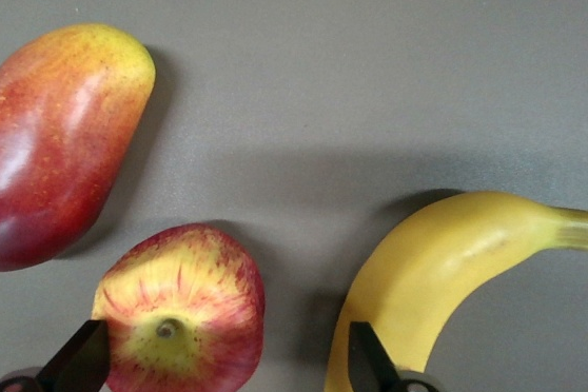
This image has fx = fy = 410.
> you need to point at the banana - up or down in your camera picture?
up
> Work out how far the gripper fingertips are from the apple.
0.028 m
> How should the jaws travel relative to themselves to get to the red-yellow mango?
0.072 m to the left, 0.080 m up and 0.001 m back
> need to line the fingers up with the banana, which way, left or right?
right
